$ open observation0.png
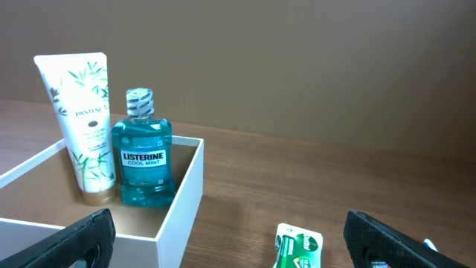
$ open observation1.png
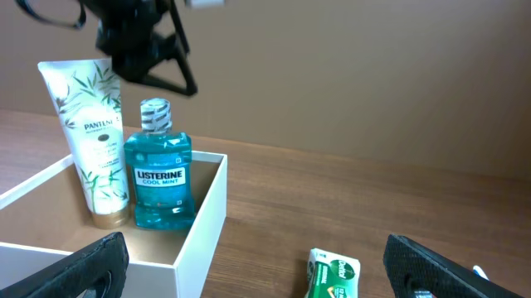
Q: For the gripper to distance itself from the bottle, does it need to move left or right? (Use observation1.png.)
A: right
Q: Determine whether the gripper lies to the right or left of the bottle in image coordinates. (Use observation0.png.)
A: right
